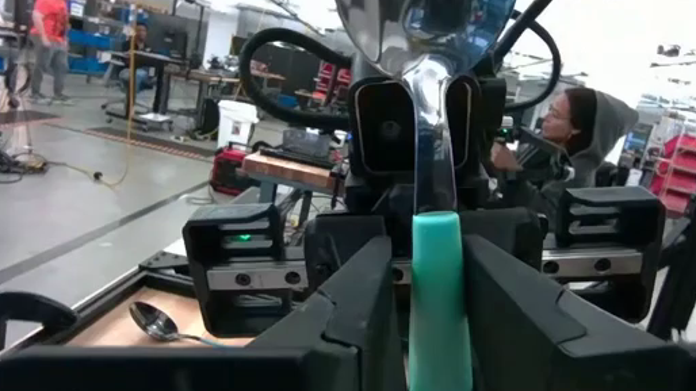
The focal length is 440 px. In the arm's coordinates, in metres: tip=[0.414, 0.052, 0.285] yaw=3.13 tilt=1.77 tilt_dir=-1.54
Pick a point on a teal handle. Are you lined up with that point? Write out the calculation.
Teal handle: at (442, 375)
Spot straight below the gripper: (429, 257)
Error right in the picture ≈ 0.007 m
Error up in the picture ≈ -0.014 m
Picture right, in the arm's axes = (cos(yaw), sin(yaw)) = (cos(3.13), sin(3.13)) = (-1.000, 0.012)
Picture up, in the arm's axes = (-sin(yaw), cos(yaw)) = (-0.012, -1.000)
Move = error right × picture right + error up × picture up = 0.007 × (-1.000, 0.012) + (-0.014) × (-0.012, -1.000) = (-0.007, 0.014) m
Target = tip + move = (0.414, 0.052) + (-0.007, 0.014) = (0.407, 0.066) m
Length of the move = √((-0.007)² + 0.014²) = 0.016 m
Lined up (within 0.02 m)? 0.016 < 0.02, so yes
